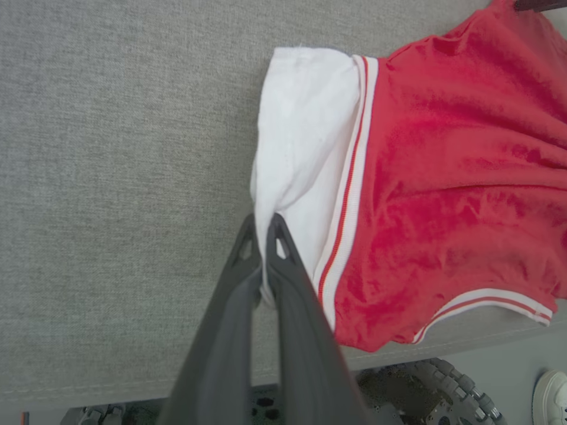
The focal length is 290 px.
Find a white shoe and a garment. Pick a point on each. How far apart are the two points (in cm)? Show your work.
White shoe: pixel (557, 406), depth ≈ 67.5 cm
Garment: pixel (476, 207), depth ≈ 19.7 cm
Difference across the image ≈ 81.9 cm
Depth difference = 67.5 − 19.7 = 47.8 cm
Straight-line distance = √(difference across the image² + depth difference²) = √(81.9² + 47.8²) = 94.8 cm
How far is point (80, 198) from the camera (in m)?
0.133
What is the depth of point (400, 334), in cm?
17.3
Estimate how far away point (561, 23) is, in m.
0.275
